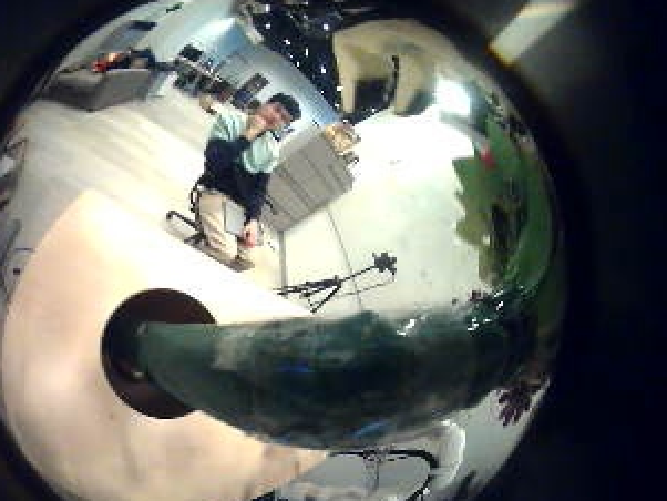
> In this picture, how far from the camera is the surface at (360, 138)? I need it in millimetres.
It's 1975 mm away.
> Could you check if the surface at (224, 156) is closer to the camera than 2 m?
yes
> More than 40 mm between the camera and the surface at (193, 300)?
yes
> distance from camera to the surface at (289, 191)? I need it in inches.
The depth is 81.8 in.
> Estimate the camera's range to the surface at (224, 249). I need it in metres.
I'd estimate 0.677 m.
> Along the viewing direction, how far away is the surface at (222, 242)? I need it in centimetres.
The depth is 68.2 cm.
